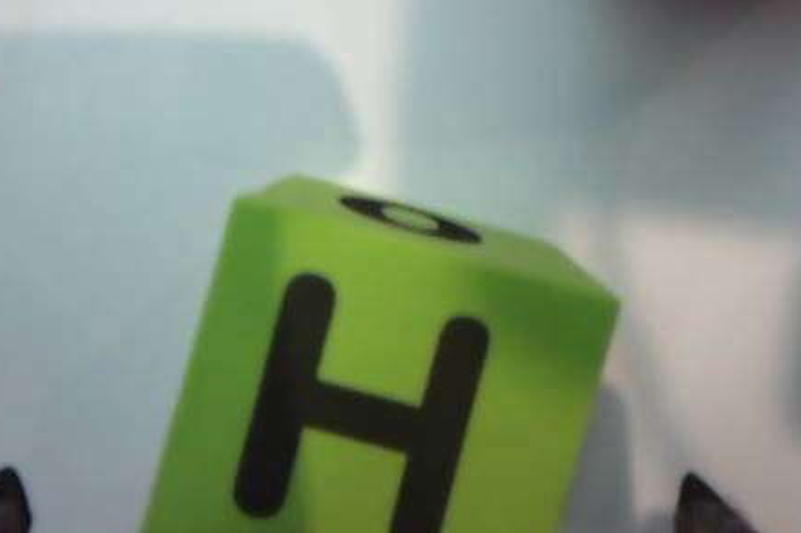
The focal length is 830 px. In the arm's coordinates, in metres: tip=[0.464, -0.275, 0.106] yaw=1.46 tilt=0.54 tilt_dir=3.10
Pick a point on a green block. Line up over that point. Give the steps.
Green block: pixel (389, 389)
Where the gripper would land: (355, 479)
Gap right in the image ≈ 0.004 m
Gap up in the image ≈ 0.011 m
Image right, in the arm's axes = (cos(yaw), sin(yaw)) = (cos(1.46), sin(1.46)) = (0.111, 0.994)
Image up, in the arm's axes = (-sin(yaw), cos(yaw)) = (-0.994, 0.111)
Move = gap right * image right + gap up * image up = 0.004 * (0.111, 0.994) + 0.011 * (-0.994, 0.111) = (-0.010, 0.005) m
Target = tip + move = (0.464, -0.275) + (-0.010, 0.005) = (0.454, -0.270) m
Distance to move = sqrt((-0.010)^2 + 0.005^2) = 0.011 m
Lined up before the move (within 0.02 m)? 0.011 < 0.02, so yes
